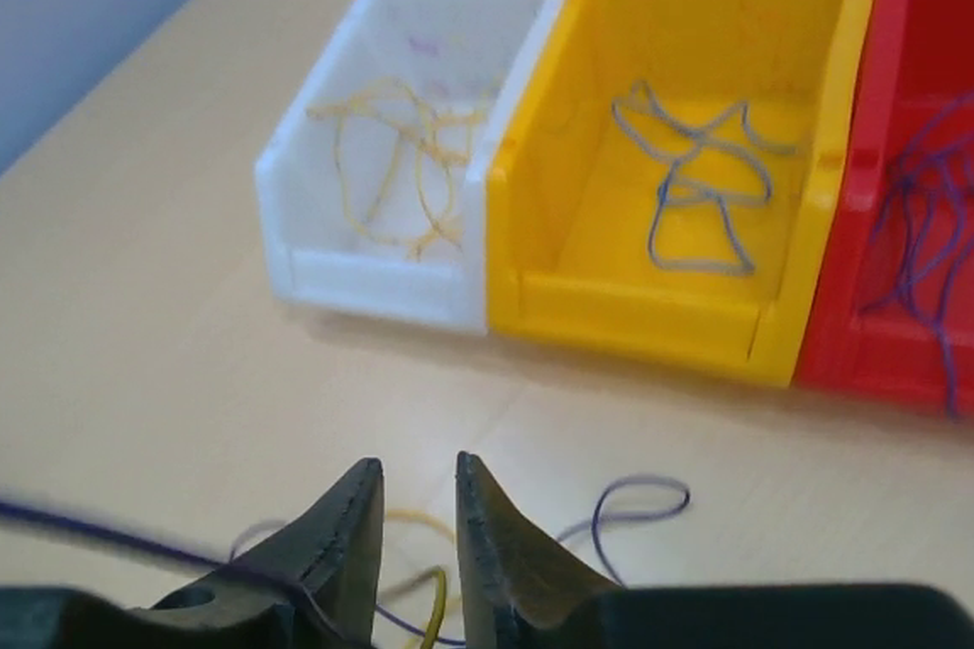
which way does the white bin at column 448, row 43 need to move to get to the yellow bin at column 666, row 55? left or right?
right

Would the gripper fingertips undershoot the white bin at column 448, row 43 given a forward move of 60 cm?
no

